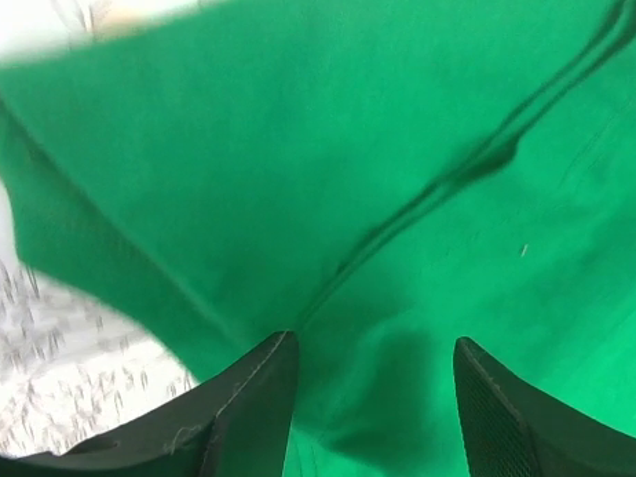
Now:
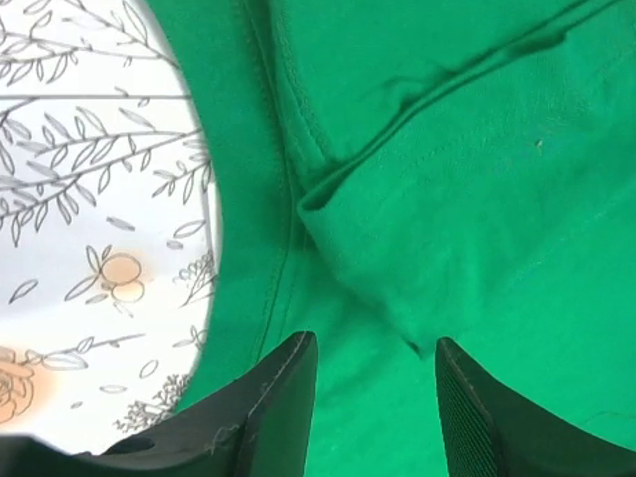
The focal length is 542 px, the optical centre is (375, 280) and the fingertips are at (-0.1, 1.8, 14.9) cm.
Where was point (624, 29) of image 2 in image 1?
[594, 108]
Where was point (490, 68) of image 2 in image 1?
[430, 207]
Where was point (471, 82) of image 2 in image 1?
[413, 228]
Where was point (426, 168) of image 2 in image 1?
[387, 312]
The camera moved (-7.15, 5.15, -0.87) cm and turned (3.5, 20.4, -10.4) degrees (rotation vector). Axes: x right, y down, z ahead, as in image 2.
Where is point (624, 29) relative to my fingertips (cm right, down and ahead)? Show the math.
Same point in image 1: (594, 108)
Lens distortion: small
Corrected for the turn = (594, 108) rotated by (-3.5, -20.4, 10.4) degrees = (411, 178)
Disparity in x = 411 - 624 = -213 px
Pixels from centre = 411 - 375 = 36 px
Depth = (focal length * move right - pixels from centre * move ahead) / disparity = (542 * (-7.15) - 36 * (-0.87)) / (-213) = (-3875.3 - (-31.32)) / (-213) = -3843.98 / (-213) = 18.0 cm
Right of the camera = (x - centre x) * depth / focal length = (624 - 375) * 18.0 / 542 = 8.3 cm
Down from the camera = (y - centre y) * depth / focal length = (29 - 280) * 18.0 / 542 = -8.3 cm
From the fingertips = (right, down, depth) - fingertips = (8.3, -8.3, 18.0) - (-0.1, 1.8, 14.9) = (8.4, -10.1, 3.1) cm
Would the fingertips close on that exact spot? no
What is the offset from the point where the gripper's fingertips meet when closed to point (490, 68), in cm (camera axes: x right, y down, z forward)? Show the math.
Same point in image 1: (430, 207)
Lens distortion: small
Corrected for the turn = (430, 207) rotated by (-3.5, -20.4, 10.4) degrees = (245, 233)
Disparity in x = 245 - 490 = -245 px
Pixels from centre = 245 - 375 = -130 px
Depth = (focal length * move right - pixels from centre * move ahead) / disparity = (542 * (-7.15) - (-130) * (-0.87)) / (-245) = (-3875.3 - 113.1) / (-245) = -3988.4 / (-245) = 16.3 cm
Right of the camera = (x - centre x) * depth / focal length = (490 - 375) * 16.3 / 542 = 3.5 cm
Down from the camera = (y - centre y) * depth / focal length = (68 - 280) * 16.3 / 542 = -6.4 cm
From the fingertips = (right, down, depth) - fingertips = (3.5, -6.4, 16.3) - (-0.1, 1.8, 14.9) = (3.6, -8.2, 1.4) cm
Would the fingertips close on that exact spot? no
